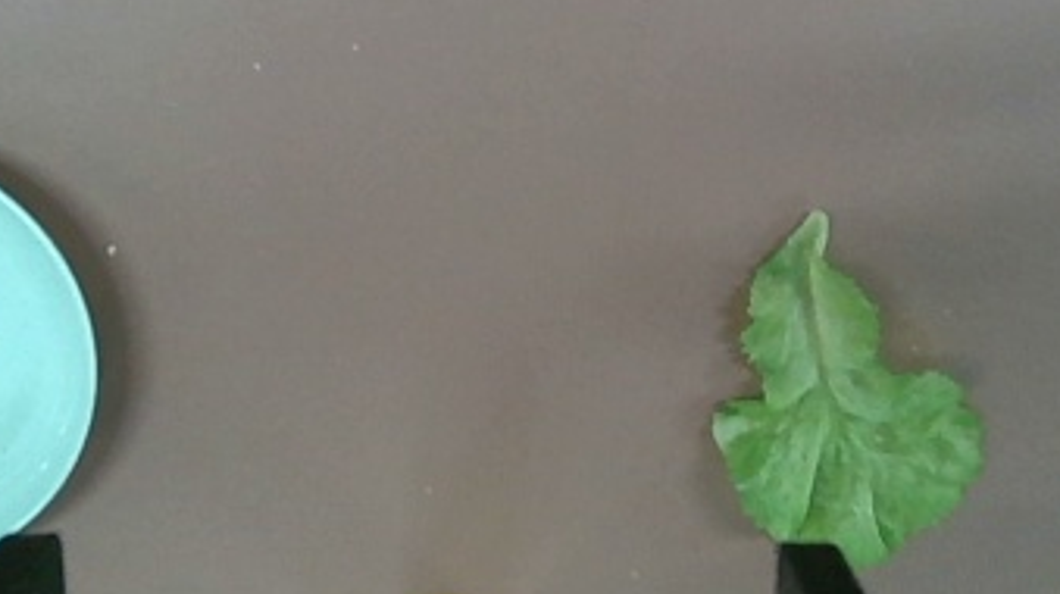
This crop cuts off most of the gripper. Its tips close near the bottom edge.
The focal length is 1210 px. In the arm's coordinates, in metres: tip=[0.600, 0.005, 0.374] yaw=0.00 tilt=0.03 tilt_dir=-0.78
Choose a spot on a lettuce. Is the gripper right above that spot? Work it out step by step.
Lettuce: at (845, 420)
Going straight down, the gripper lands at: (457, 147)
Gap right in the picture: about 0.175 m
Gap up in the picture: about -0.130 m
Picture right, in the arm's axes = (cos(yaw), sin(yaw)) = (cos(0.00), sin(0.00)) = (1.000, 0.000)
Picture up, in the arm's axes = (-sin(yaw), cos(yaw)) = (0.000, 1.000)
Move = gap right * picture right + gap up * picture up = 0.175 * (1.000, 0.000) + (-0.130) * (0.000, 1.000) = (0.175, -0.130) m
Target = tip + move = (0.600, 0.005) + (0.175, -0.130) = (0.775, -0.125) m
Distance to move = sqrt(0.175^2 + (-0.130)^2) = 0.218 m
Lined up (within 0.02 m)? 0.218 >= 0.02, so no
